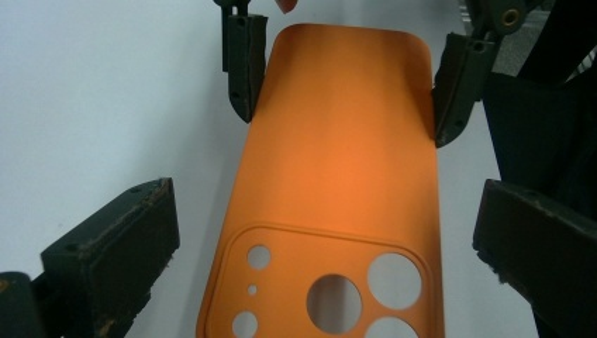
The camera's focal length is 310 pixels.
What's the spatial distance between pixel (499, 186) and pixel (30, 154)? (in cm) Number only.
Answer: 25
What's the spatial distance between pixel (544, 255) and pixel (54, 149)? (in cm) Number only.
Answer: 25
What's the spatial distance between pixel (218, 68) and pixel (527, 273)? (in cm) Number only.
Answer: 21
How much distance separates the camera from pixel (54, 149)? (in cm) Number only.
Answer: 19
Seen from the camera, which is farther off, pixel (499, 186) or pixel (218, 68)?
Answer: pixel (218, 68)
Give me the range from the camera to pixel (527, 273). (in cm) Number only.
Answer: 7
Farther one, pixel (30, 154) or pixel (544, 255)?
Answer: pixel (30, 154)
